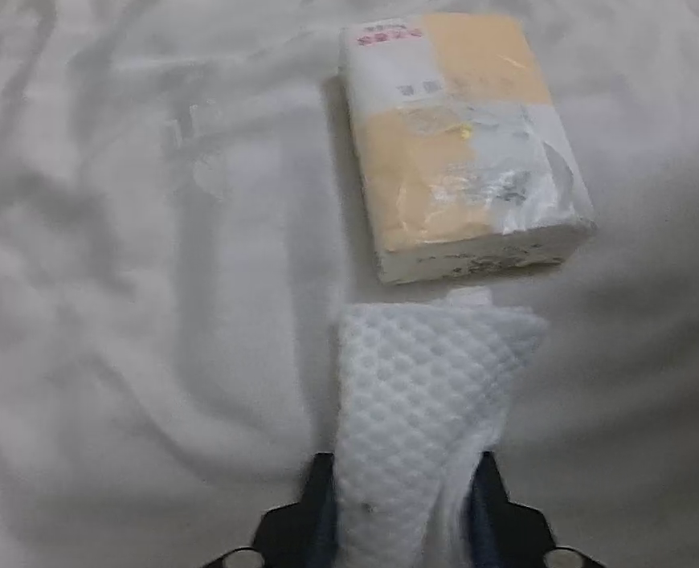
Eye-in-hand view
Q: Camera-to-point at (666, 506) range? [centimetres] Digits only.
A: 10.4
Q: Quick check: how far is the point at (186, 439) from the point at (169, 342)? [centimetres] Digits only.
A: 2.5
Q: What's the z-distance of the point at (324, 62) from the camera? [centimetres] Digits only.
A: 14.5
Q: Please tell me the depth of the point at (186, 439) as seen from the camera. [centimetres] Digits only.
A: 11.3
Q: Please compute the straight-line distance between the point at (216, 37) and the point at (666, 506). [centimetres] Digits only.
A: 20.0
